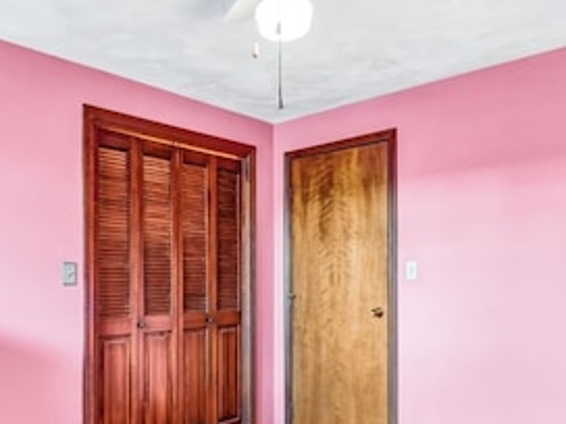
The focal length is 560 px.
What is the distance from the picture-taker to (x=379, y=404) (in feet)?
11.7

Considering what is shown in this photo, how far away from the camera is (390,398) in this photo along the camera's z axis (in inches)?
138

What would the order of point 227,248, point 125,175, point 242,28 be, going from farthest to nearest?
1. point 227,248
2. point 125,175
3. point 242,28

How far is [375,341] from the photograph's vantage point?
3.64 m

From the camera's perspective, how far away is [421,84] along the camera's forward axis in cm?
362

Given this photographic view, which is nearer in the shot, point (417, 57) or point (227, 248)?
point (417, 57)

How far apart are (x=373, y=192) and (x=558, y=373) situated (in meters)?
1.53

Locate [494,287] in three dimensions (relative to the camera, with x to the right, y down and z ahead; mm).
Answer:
(1183, 446, 3219)

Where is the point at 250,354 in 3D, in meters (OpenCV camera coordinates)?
(-0.24, 1.03, 3.90)

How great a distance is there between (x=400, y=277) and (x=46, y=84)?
2321 mm

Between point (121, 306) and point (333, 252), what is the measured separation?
4.91 ft

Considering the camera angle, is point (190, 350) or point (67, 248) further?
point (190, 350)

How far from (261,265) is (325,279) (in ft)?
1.61

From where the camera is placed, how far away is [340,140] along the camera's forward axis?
3.97 m

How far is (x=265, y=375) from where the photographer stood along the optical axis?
4001 mm

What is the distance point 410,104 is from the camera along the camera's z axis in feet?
12.1

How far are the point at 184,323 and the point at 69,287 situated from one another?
2.77 feet

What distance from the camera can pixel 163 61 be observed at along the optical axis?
3.13m

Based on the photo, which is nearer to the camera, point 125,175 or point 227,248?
point 125,175

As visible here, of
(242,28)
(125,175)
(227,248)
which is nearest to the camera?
(242,28)

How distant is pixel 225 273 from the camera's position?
12.7ft

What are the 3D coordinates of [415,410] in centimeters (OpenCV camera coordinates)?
(81, 124, 341)

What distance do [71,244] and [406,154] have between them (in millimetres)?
2087
